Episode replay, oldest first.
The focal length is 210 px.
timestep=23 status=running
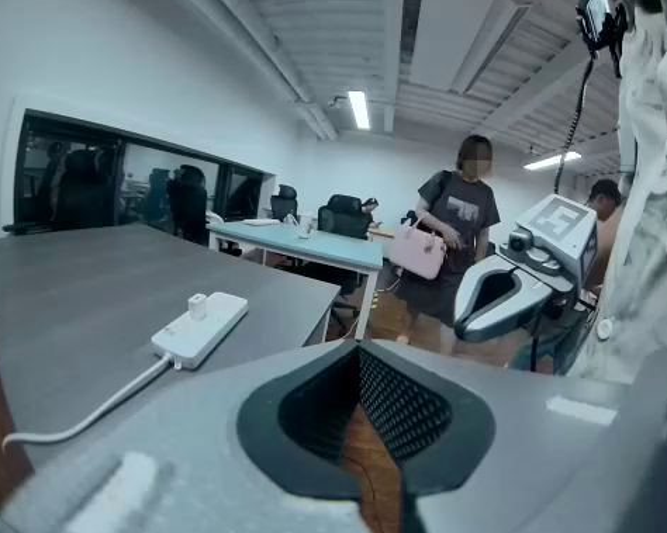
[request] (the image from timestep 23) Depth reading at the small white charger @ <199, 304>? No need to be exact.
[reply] Approximately 0.4 m
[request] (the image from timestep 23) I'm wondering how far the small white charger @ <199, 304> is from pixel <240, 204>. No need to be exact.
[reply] Approximately 3.3 m
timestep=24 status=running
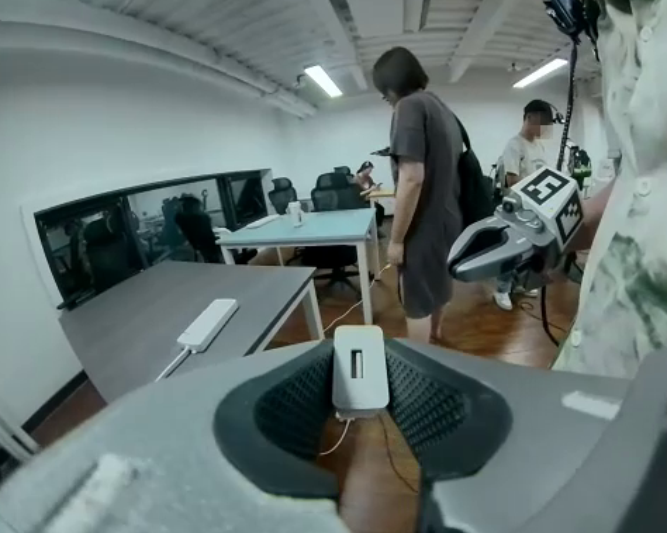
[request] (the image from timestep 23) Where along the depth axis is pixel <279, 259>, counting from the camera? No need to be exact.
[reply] Approximately 2.6 m
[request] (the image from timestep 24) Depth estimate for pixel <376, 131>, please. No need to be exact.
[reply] Approximately 3.4 m
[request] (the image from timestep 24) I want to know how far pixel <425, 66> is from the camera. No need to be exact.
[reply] Approximately 2.5 m
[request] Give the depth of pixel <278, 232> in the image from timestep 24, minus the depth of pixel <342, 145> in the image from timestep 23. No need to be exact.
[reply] -2.2 m
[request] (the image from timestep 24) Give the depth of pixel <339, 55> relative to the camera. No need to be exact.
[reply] Approximately 2.2 m
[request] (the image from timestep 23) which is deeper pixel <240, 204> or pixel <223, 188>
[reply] Pixel <240, 204>
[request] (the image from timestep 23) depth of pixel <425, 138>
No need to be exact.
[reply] Approximately 3.4 m
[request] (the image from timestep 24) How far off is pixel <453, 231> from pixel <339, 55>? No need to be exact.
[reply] Approximately 3.3 m
